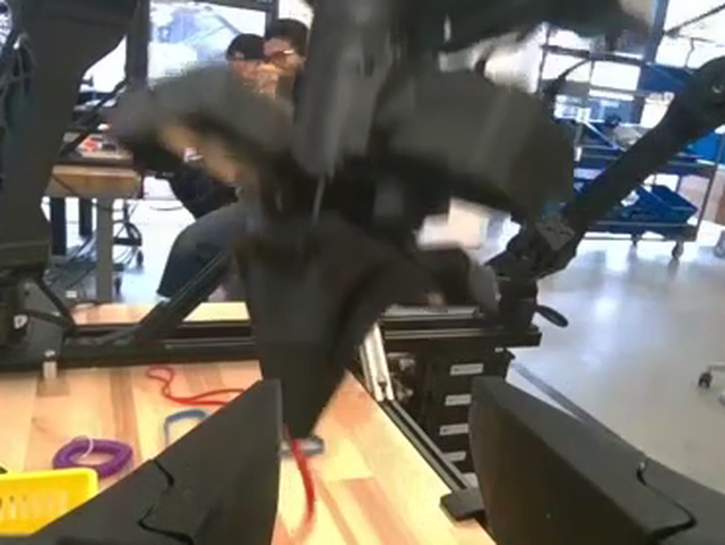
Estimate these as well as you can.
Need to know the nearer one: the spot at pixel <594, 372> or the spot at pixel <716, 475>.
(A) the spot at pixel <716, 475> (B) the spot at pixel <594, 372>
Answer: (A) the spot at pixel <716, 475>
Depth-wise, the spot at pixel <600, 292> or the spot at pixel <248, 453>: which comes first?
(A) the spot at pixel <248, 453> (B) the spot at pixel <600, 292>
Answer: (A) the spot at pixel <248, 453>
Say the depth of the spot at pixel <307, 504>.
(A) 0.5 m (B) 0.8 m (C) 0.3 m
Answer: (A) 0.5 m
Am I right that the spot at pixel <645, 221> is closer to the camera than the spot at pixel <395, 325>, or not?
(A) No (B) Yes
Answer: (A) No
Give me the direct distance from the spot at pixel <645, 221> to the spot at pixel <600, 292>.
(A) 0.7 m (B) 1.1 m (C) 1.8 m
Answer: (B) 1.1 m
